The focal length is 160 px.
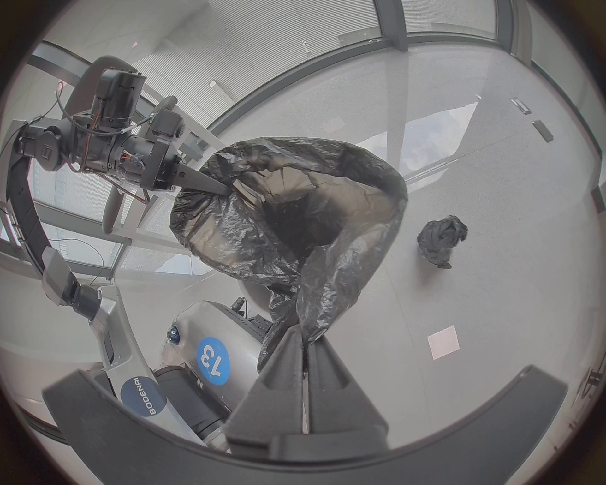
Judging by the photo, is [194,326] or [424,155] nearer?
[194,326]

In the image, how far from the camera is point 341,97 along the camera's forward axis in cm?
56.9

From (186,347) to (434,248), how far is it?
56.2cm

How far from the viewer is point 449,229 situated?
0.747 feet

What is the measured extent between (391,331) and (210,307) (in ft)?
1.42

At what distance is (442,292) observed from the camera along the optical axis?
312 millimetres

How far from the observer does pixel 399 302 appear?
35.0cm

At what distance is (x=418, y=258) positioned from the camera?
0.36 meters

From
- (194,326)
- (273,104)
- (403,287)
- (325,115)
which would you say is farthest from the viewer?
(273,104)

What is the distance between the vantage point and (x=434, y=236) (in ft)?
0.82

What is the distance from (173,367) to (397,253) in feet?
1.99

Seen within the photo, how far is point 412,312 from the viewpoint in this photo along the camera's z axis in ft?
1.08

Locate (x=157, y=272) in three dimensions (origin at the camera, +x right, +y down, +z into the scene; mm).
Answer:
(-991, 204, 872)

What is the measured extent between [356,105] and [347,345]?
2.791 feet

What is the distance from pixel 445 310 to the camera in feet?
0.98

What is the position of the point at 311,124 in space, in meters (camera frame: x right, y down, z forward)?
(0.037, -0.498, 0.597)

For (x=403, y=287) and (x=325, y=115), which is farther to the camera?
(x=325, y=115)

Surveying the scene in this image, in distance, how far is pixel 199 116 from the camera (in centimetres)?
75.9

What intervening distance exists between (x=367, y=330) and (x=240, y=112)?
1.22 meters

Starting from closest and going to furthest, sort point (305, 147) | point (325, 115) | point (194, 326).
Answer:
point (305, 147) < point (194, 326) < point (325, 115)

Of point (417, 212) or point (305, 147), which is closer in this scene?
point (305, 147)

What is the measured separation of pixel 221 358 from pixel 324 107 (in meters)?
0.92

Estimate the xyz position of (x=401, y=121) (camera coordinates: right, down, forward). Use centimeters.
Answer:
(35.5, -43.9, 44.8)
